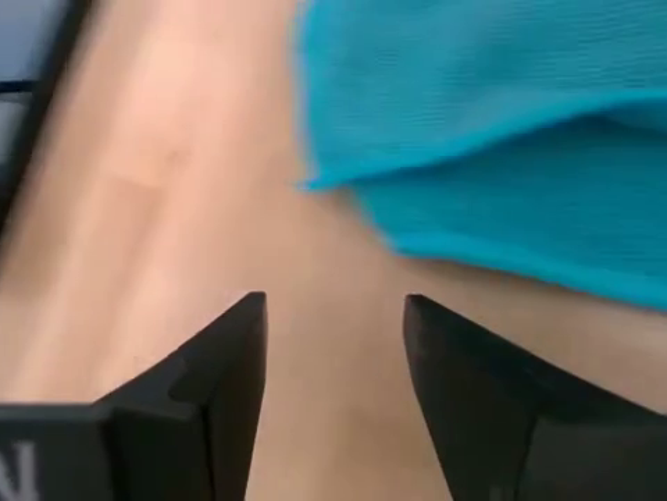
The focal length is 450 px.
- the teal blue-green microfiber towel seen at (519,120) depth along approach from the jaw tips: 0.021 m
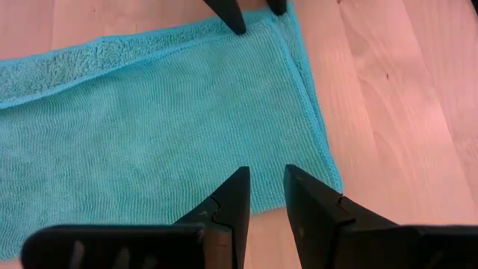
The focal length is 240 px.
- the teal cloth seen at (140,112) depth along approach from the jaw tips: 0.073 m
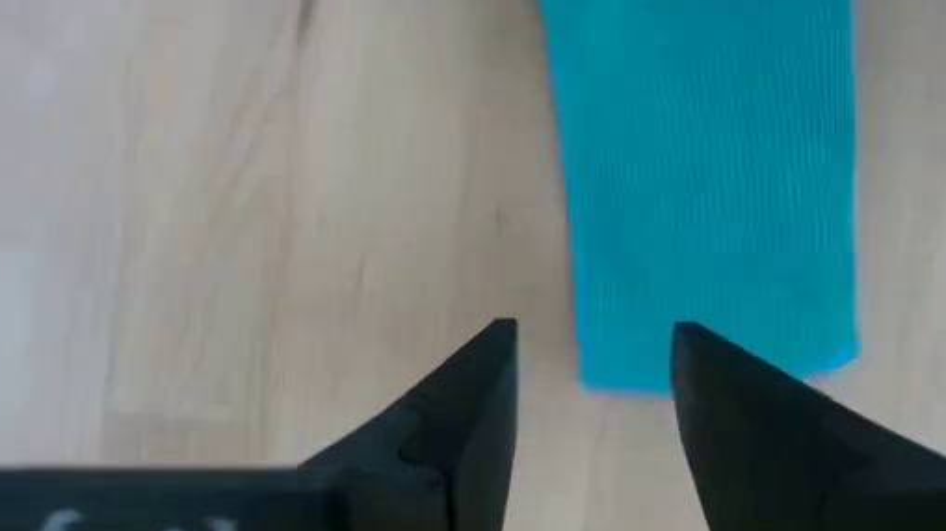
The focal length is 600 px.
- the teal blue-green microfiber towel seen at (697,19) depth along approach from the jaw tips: 0.103 m
